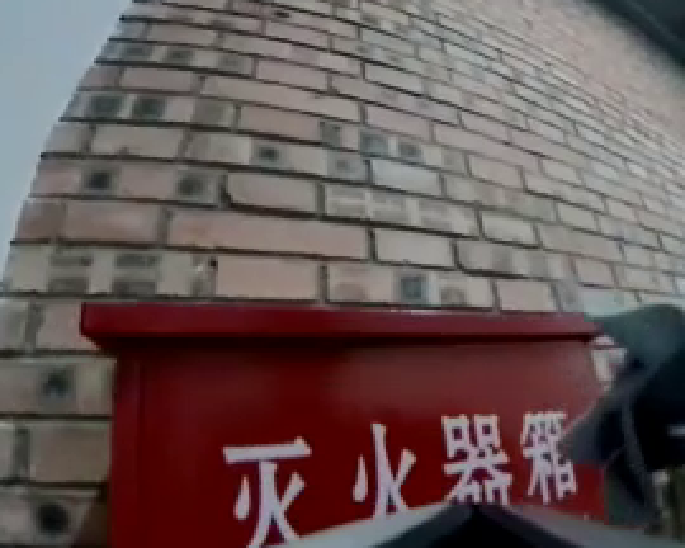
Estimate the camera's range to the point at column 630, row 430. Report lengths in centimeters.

about 9.8 cm

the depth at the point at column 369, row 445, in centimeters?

about 19.7 cm

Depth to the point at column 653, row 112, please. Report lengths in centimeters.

about 109.0 cm

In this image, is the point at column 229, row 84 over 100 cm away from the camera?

nope

